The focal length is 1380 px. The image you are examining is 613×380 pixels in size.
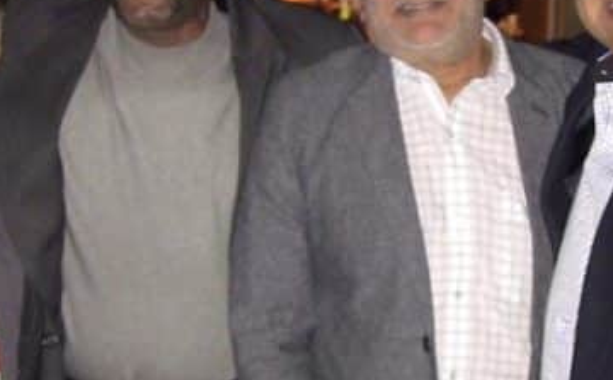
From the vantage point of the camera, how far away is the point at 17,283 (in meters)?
2.24

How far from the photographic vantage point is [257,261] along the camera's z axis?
2.38 m

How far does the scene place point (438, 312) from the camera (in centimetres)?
232

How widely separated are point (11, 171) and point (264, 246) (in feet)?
1.74

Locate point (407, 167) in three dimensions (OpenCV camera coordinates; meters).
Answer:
(0.17, -0.04, 2.35)

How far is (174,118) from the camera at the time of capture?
2.72 meters

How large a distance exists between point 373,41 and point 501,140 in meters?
0.30

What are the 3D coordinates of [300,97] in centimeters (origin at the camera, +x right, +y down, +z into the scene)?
(-1, -16, 242)

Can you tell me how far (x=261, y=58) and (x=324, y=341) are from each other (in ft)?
2.13

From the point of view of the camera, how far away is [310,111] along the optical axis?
2406 mm

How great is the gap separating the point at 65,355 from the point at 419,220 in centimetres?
82

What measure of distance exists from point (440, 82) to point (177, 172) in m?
0.56

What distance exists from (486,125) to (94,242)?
0.80 meters

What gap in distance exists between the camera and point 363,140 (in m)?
2.36

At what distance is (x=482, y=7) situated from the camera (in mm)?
2471

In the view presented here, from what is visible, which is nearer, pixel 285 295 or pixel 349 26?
pixel 285 295

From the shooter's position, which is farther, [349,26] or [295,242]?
[349,26]

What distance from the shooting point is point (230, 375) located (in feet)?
8.90

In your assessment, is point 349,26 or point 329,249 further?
point 349,26

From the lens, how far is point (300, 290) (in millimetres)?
2376

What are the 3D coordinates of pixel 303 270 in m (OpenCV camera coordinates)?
(0.00, 0.14, 2.38)
